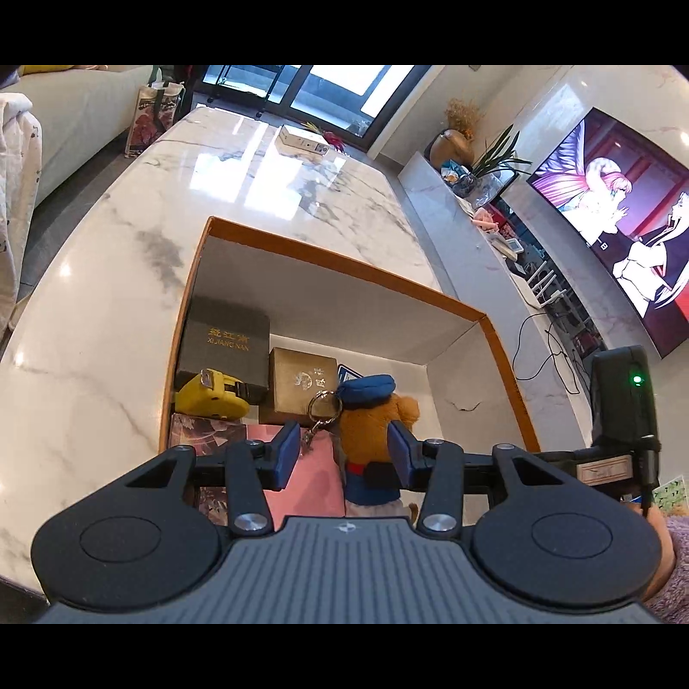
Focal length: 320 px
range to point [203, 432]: 0.208m
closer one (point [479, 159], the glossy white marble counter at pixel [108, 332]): The glossy white marble counter at pixel [108, 332]
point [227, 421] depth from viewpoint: 0.223m
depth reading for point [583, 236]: 1.088m
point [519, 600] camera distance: 0.036m
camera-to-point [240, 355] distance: 0.246m
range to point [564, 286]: 1.254m
